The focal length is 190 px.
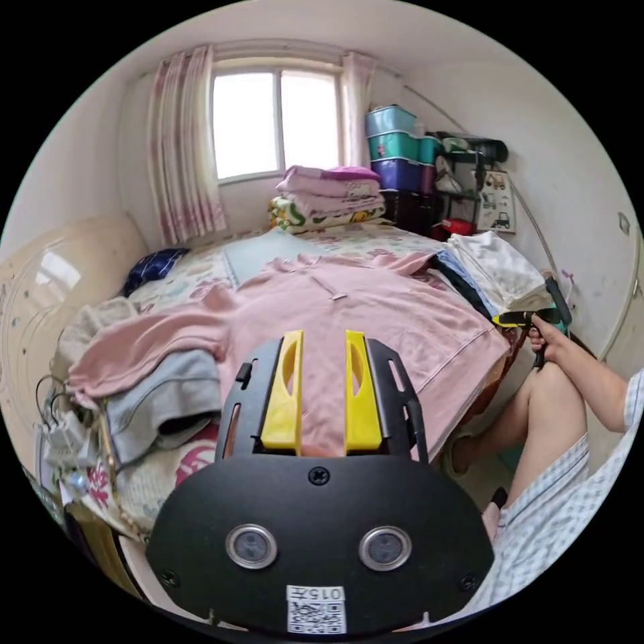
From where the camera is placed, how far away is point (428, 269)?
97.9 cm

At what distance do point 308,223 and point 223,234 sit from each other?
1.34 metres

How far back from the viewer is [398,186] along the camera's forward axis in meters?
2.08

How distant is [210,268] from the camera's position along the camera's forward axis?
130.6 cm

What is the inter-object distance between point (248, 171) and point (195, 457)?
325.6 centimetres

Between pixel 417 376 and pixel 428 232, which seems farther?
pixel 428 232

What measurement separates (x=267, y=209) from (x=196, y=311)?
2.36 m

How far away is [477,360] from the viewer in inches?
18.33

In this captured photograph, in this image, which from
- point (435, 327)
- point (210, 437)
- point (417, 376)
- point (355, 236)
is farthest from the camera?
point (355, 236)

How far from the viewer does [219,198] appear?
73.46 inches

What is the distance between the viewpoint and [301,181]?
5.104 feet

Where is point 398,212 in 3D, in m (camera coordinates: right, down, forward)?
(1.059, -1.646, 2.252)

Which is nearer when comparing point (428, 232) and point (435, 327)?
point (435, 327)

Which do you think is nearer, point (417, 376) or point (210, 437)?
point (210, 437)

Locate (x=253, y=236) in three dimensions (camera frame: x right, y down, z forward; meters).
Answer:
(-0.868, -1.139, 2.076)

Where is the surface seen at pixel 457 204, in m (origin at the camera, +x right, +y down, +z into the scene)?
(2.238, -2.070, 2.267)

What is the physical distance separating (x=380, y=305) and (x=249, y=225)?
2507 mm

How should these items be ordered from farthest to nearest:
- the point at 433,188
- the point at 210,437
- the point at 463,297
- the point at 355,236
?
the point at 433,188 > the point at 355,236 > the point at 463,297 > the point at 210,437

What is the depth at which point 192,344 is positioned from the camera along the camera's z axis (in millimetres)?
495

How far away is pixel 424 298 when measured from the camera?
0.70m

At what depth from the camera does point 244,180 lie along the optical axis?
1.99 meters

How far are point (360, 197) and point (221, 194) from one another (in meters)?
1.83

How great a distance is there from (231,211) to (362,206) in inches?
68.79
